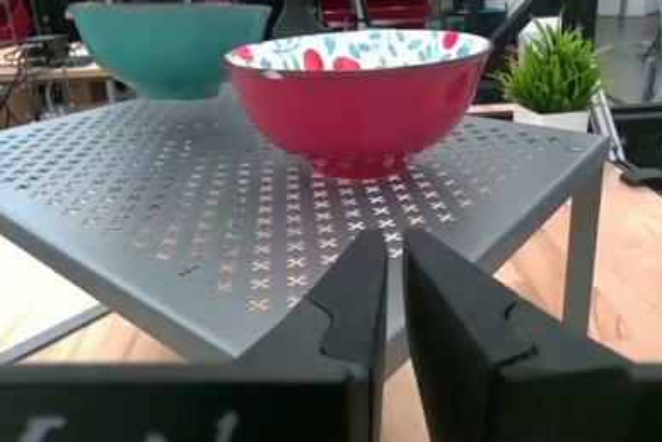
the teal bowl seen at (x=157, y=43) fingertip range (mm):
230
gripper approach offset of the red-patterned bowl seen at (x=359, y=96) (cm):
8.5
